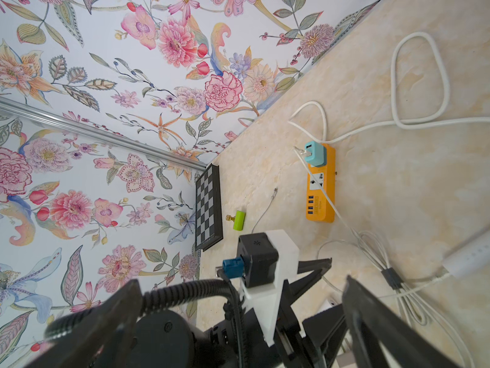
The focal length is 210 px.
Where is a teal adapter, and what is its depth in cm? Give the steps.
Pixel: (317, 159)
Endpoints: (315, 142), (315, 166)
Size in the image = 166 - 142 = 24 px
Real size: about 4.7 cm
Distance from the camera = focal length * real size / size in the image = 210 * 4.7 / 24 = 41.1 cm
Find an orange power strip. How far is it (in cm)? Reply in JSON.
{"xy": [319, 210], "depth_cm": 42.1}
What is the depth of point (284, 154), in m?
0.589
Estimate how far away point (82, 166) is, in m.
0.777
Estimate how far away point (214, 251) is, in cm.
78.0
